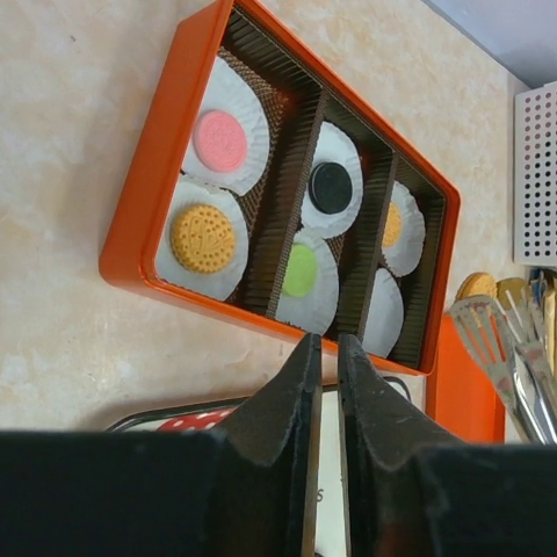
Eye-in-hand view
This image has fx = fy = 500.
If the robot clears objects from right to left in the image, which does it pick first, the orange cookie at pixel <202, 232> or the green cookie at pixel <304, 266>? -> The green cookie.
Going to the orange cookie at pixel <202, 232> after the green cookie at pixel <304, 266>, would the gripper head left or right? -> Left.
